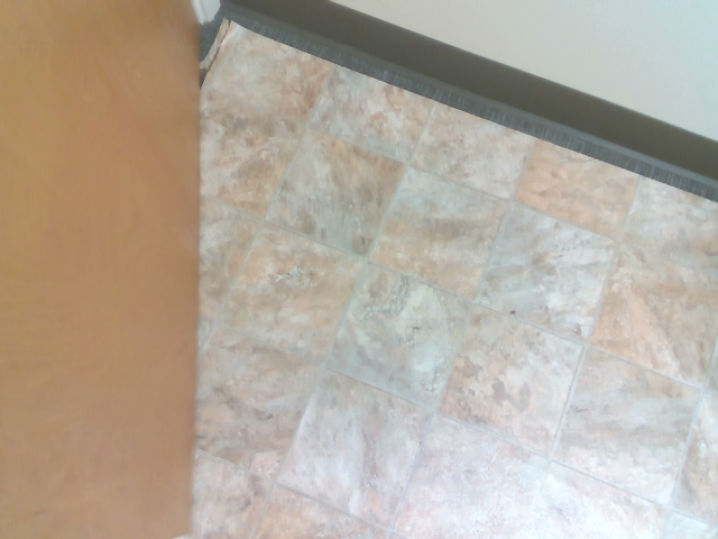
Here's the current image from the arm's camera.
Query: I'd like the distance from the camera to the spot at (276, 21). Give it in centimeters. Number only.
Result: 131
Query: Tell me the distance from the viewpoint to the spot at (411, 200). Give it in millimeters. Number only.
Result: 1243
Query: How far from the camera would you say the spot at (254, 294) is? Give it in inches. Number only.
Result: 47
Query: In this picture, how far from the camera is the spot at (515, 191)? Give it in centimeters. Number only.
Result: 125
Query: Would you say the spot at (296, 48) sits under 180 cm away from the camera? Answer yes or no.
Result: yes
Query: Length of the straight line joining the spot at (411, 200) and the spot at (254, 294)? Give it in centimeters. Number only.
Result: 33
